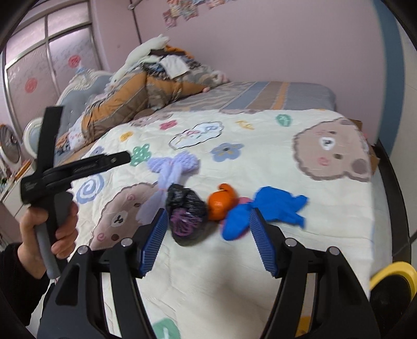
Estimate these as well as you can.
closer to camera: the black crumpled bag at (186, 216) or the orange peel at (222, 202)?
The black crumpled bag.
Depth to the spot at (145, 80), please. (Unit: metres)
1.047 metres.
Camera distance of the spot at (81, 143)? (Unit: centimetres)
93.5 centimetres.
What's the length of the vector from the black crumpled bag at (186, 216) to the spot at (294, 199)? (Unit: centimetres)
15.9 centimetres.
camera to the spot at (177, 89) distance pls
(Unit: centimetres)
118.2 centimetres.
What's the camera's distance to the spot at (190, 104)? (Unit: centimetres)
107.7 centimetres.
